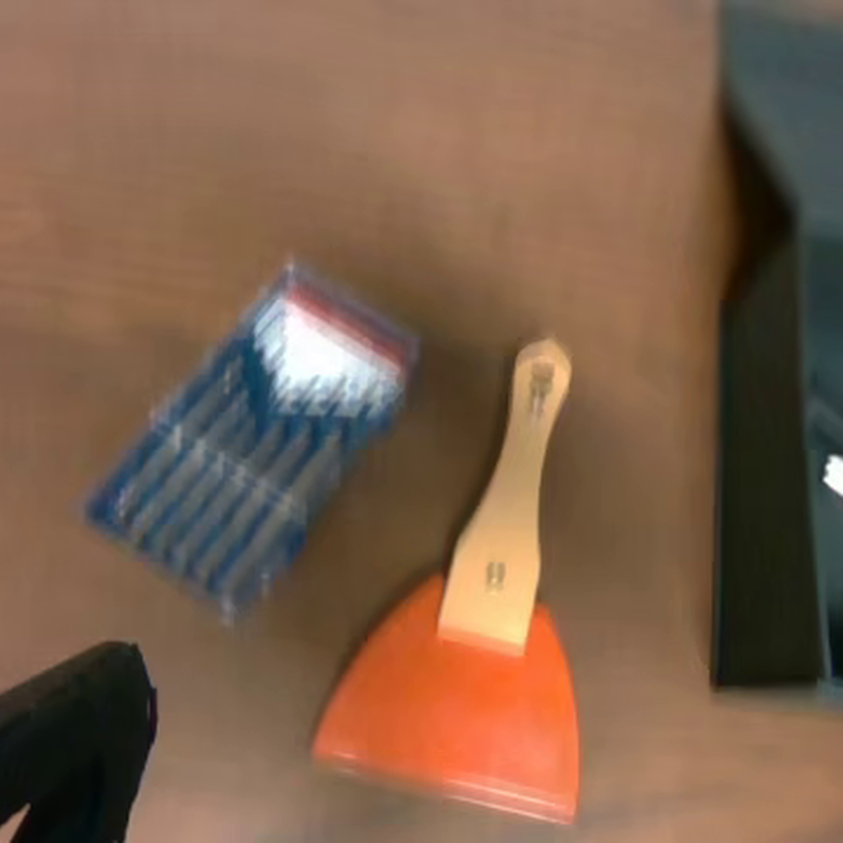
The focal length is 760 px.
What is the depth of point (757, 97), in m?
0.417
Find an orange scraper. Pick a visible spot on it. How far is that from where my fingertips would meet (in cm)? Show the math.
Where the fingertips would meet: at (515, 691), depth ≈ 9.5 cm
Orange scraper: at (448, 722), depth ≈ 27.3 cm
Forward = object depth − fingertip depth = 27.3 − 9.5 = 17.8 cm
Right of the fingertips ≈ -2.6 cm
Down from the fingertips ≈ 7.4 cm
Total distance = √(forward² + right² + down²) = √(17.8² + (-2.6)² + 7.4²) = 19.5 cm
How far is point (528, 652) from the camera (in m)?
0.285
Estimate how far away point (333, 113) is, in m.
0.378
